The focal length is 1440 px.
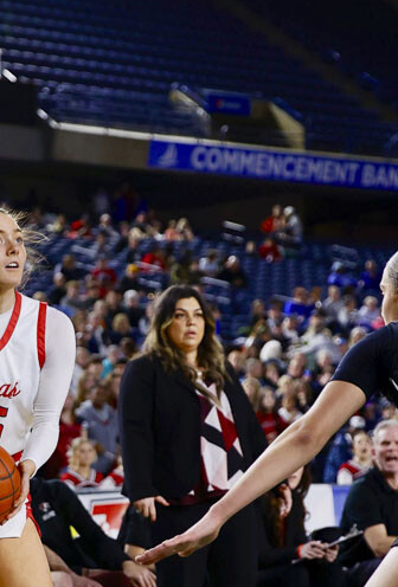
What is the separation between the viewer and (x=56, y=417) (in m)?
4.80

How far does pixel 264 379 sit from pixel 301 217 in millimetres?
19619

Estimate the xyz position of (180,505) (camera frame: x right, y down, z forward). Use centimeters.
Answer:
(-9, 109, 737)

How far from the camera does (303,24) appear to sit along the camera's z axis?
121 ft

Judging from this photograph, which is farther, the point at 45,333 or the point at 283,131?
the point at 283,131

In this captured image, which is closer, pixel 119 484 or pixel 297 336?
pixel 119 484

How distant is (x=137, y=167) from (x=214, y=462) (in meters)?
21.5

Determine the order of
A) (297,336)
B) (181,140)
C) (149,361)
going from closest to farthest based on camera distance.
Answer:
(149,361), (297,336), (181,140)

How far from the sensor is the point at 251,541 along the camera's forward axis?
7.47 m

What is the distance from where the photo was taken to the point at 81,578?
8.24m

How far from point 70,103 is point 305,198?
784cm

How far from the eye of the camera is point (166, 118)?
29183 mm

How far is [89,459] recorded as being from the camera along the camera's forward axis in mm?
10549

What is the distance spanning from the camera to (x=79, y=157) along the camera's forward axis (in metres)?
28.0

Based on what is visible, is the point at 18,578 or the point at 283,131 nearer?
the point at 18,578

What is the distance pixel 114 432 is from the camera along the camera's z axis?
13.1 metres

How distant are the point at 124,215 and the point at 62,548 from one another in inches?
787

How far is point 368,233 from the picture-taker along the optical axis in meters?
34.5

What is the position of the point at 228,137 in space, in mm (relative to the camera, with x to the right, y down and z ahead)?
(594, -3208, 29708)

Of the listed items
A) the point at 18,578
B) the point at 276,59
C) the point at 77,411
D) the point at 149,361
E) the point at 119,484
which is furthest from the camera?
the point at 276,59

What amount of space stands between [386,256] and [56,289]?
1199 cm

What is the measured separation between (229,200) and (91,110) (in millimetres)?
5281

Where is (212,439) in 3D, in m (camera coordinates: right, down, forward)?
(0.07, 0.75, 7.38)
